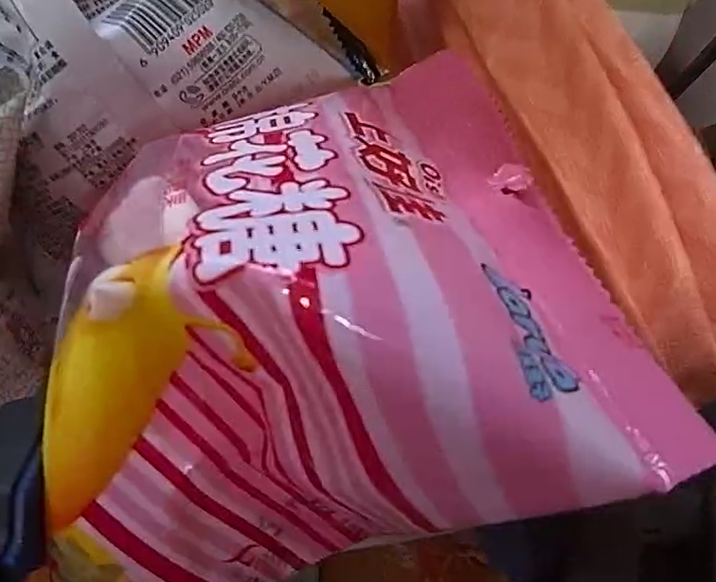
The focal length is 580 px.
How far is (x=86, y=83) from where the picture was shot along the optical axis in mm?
115

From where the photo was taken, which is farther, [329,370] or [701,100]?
[701,100]

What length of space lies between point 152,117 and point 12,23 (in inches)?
1.66

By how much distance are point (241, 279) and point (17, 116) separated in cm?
8.4

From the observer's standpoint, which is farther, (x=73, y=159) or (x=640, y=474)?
(x=73, y=159)

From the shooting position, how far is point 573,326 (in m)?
0.07

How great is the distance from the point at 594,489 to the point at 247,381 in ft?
0.15

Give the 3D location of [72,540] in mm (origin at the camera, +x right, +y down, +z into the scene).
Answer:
(-40, 39, 73)

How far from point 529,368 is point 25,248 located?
122 millimetres

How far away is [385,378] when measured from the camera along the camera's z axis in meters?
0.06

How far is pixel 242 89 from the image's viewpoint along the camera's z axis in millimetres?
135

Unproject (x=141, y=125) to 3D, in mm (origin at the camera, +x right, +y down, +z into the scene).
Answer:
(-50, -38, 124)

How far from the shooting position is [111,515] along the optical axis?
7.2 centimetres

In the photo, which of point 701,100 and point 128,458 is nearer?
point 128,458

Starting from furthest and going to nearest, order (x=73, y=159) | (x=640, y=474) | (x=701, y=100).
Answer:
1. (x=701, y=100)
2. (x=73, y=159)
3. (x=640, y=474)

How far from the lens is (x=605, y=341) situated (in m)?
0.07

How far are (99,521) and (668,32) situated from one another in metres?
0.56

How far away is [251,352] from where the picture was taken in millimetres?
67

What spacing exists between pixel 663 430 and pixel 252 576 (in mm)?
62

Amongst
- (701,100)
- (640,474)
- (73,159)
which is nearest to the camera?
(640,474)

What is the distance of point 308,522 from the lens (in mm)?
78

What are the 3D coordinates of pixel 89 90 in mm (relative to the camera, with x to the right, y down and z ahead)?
(-61, -45, 116)

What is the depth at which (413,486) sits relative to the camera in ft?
0.23
